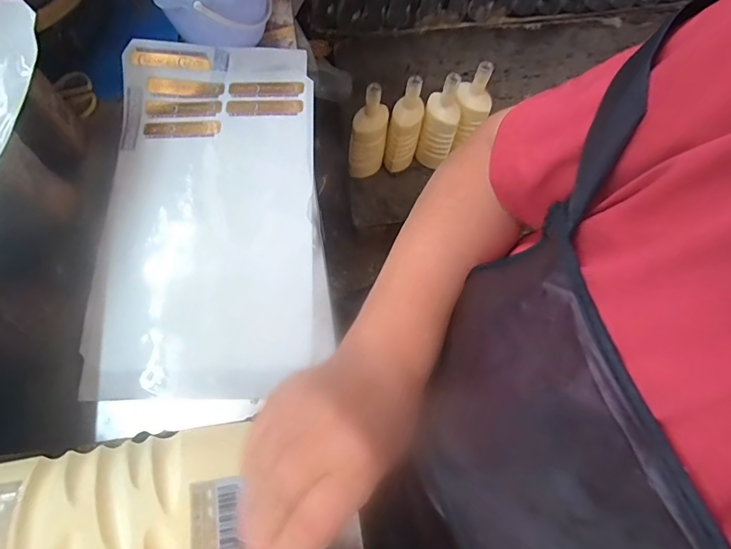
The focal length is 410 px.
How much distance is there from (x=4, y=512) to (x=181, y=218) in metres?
0.316

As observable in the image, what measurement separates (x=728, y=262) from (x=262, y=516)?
23.2cm

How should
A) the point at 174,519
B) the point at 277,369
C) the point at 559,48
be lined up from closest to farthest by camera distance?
1. the point at 174,519
2. the point at 277,369
3. the point at 559,48

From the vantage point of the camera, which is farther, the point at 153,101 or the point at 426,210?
the point at 153,101

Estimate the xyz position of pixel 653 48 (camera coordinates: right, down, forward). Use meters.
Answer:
(0.136, -0.108, 0.210)

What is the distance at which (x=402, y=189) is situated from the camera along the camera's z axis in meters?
1.073

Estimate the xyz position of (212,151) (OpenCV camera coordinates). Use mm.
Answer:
(-183, -146, 477)

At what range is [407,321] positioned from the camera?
0.289 m

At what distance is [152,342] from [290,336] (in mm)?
142

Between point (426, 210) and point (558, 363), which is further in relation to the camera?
point (426, 210)

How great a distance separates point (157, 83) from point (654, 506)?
587 millimetres

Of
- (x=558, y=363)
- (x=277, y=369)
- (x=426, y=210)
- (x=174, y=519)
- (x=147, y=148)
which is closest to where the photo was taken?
(x=558, y=363)

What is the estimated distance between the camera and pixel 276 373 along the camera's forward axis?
16.05 inches

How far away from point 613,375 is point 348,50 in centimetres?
120.1

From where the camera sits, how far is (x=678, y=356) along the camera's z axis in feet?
0.576

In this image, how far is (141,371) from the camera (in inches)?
15.55

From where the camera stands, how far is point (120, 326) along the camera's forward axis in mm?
415

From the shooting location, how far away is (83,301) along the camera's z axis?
0.420 metres

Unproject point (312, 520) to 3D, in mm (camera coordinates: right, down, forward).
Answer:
(-25, 114, 191)

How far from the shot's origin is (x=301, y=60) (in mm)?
517

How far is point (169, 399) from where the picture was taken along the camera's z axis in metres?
0.382

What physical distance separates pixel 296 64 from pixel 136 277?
12.82 inches

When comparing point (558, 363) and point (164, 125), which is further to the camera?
point (164, 125)
